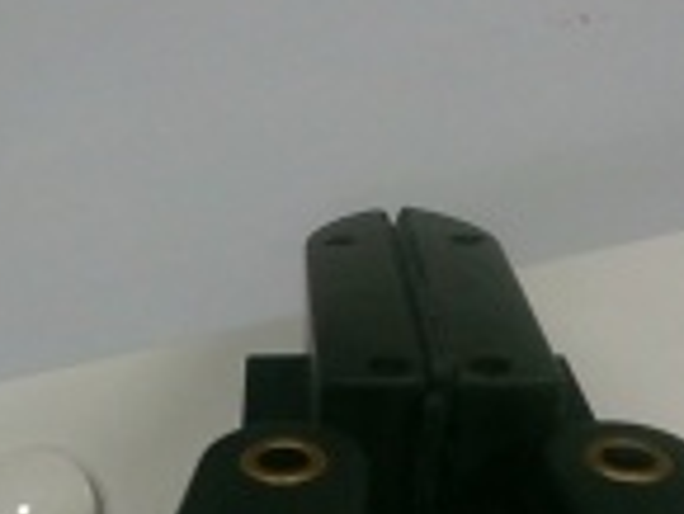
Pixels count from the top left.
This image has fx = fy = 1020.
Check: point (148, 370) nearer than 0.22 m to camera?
yes
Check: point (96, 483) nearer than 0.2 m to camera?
yes
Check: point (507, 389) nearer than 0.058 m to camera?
no
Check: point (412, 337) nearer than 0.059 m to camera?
no
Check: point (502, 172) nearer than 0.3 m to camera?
yes
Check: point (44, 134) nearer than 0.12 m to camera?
no
